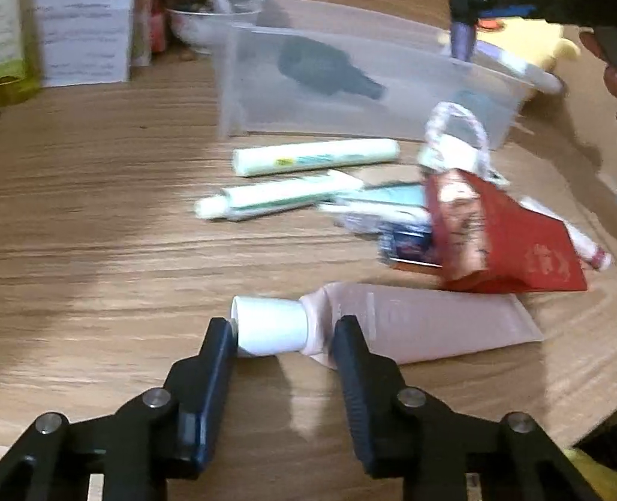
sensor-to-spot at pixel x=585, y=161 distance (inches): 14.7
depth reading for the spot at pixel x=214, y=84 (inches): 11.6
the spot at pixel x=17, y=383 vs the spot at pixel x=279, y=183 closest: spot at pixel x=17, y=383
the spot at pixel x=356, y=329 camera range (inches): 4.4
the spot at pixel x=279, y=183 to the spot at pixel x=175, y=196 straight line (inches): 2.2
